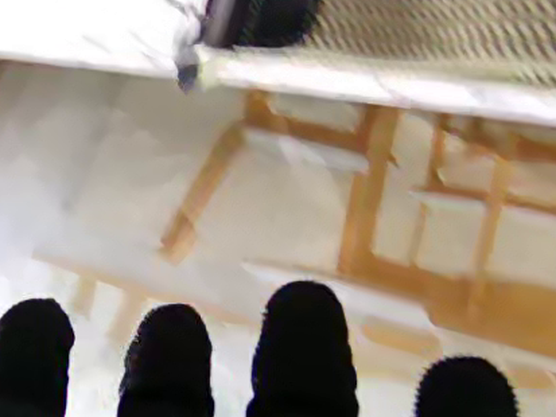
Please tell me the depth of the spot at (128, 53) as seen from the camera. Report lengths in cm. Answer: Maybe 53.8 centimeters.
Please tell me the depth of the spot at (424, 257) as seen from the camera. Report lengths in cm. Answer: Maybe 65.3 centimeters.
Please tell me the depth of the spot at (432, 54) as seen from the camera. Report lengths in cm. Answer: Maybe 30.9 centimeters.
